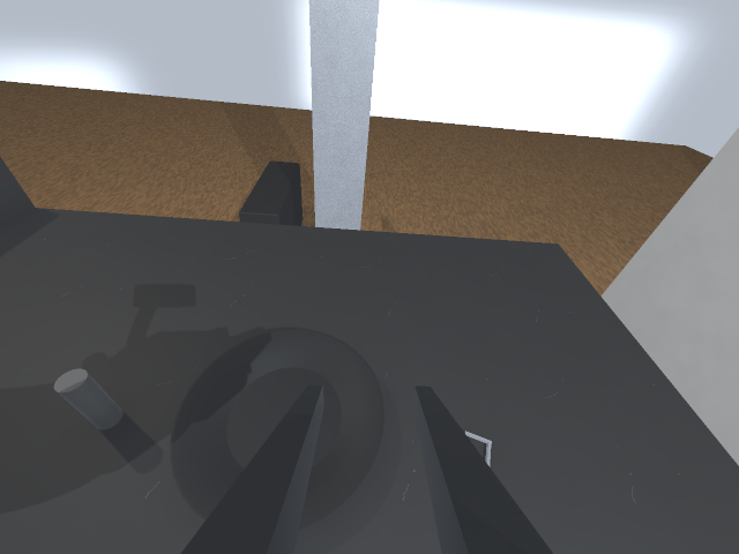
Say whether the arm needs to shift left or right to align with the cylinder. Left.
To aim at the surface at (633, 474), where should the TCP go, across and up or down? Round it. Don't use digits. Twenty-five centimetres right / seventeen centimetres down.
what in-plane offset gets the end effector aligned with the surface at (473, 427) in the wrist cam view
Round it. Don't use digits. Eleven centimetres right / fourteen centimetres down.
In this wrist-cam shot, is the surface at (412, 334) on the left or the right side of the fingers? Right.
How far forward along the approach axis does the cylinder sit relative to the gripper's fingertips? Round it. Don't use digits. Twelve centimetres.
